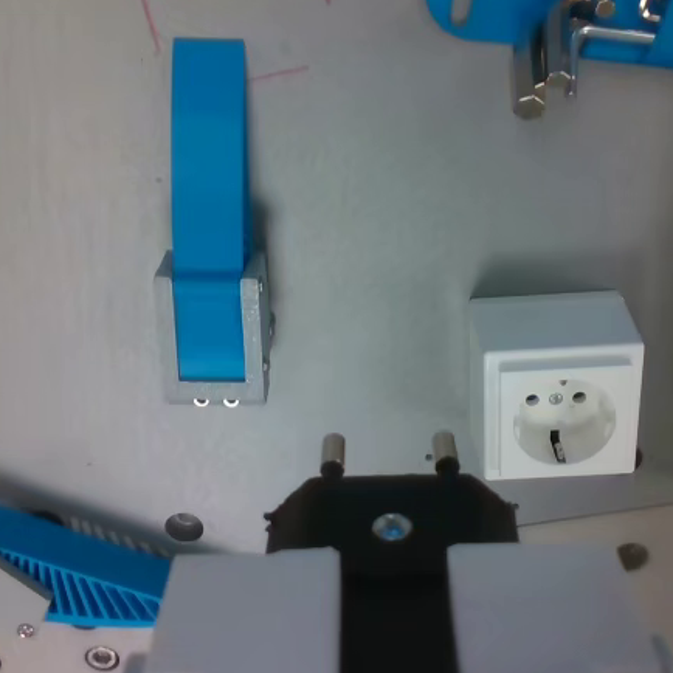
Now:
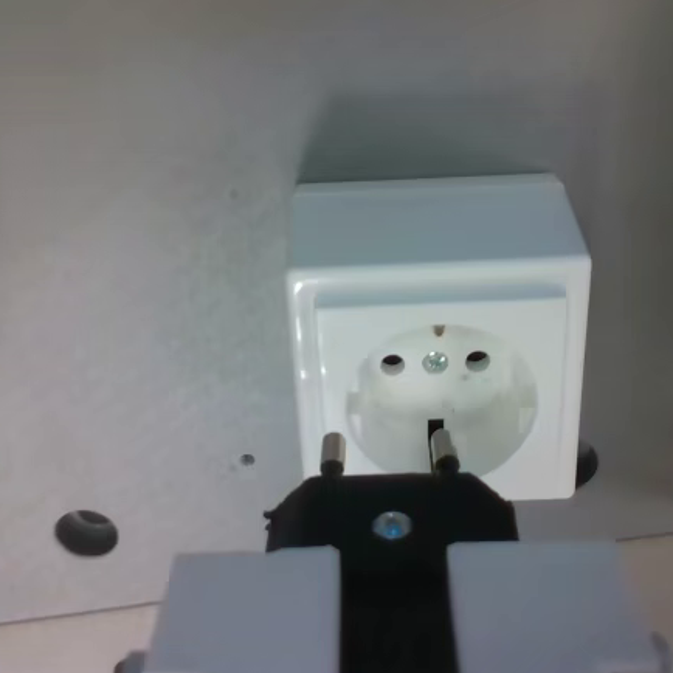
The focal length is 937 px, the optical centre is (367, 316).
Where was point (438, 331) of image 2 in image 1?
[562, 383]
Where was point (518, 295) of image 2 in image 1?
[606, 364]
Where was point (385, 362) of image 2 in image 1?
[528, 398]
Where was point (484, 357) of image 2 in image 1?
[583, 395]
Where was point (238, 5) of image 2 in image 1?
[447, 208]
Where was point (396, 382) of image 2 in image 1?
[533, 409]
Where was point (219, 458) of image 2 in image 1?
[413, 456]
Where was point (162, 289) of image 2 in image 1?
[390, 357]
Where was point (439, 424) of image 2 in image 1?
[556, 432]
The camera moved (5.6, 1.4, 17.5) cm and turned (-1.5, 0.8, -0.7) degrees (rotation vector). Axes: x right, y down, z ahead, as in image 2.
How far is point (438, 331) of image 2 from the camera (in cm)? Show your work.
Same point in image 1: (562, 383)
Lens distortion: small
With the camera's turn undone = (562, 383) rotated by (1.5, -0.8, 0.7) degrees = (547, 361)
Parallax in x = 547 - 438 = 109 px
Pixels from centre = 547 - 367 = 180 px
Depth = (focal length * move right - pixels from centre * move ahead) / parallax = (937 * 5.6 - 180 * 17.5) / 109 = (5247.2 - 3150) / 109 = 2097.2 / 109 = 19.2 cm
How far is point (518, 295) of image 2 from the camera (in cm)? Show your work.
Same point in image 1: (606, 364)
Lens distortion: small
With the camera's turn undone = (606, 364) rotated by (1.5, -0.8, 0.7) degrees = (591, 342)
Parallax in x = 591 - 518 = 73 px
Pixels from centre = 591 - 367 = 224 px
Depth = (focal length * move right - pixels from centre * move ahead) / parallax = (937 * 5.6 - 224 * 17.5) / 73 = (5247.2 - 3920) / 73 = 1327.2 / 73 = 18.2 cm
